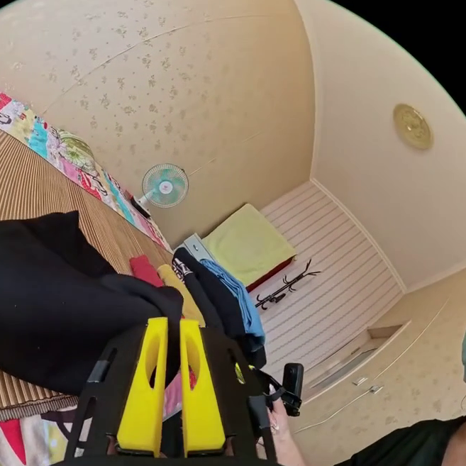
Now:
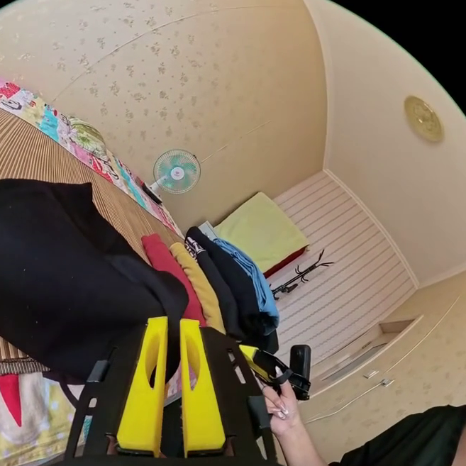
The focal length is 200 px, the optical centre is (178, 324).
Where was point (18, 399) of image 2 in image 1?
[21, 441]
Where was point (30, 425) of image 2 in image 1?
[33, 463]
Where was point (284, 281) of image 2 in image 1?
[271, 291]
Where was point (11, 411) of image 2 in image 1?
[16, 452]
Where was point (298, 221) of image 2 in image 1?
[285, 232]
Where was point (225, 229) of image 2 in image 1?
[213, 241]
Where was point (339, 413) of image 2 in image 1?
[328, 421]
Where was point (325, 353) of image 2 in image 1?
[314, 361]
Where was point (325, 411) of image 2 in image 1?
[314, 420]
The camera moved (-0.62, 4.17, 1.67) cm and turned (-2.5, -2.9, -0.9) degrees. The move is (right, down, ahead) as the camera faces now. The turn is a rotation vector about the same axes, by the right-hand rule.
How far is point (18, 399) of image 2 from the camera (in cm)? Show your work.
In image 1: (21, 441)
Lens distortion: too large to triangulate
Depth by eye: about 14.6 cm
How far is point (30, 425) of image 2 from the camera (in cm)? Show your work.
In image 1: (33, 463)
Lens distortion: too large to triangulate
Depth by eye: about 14.5 cm
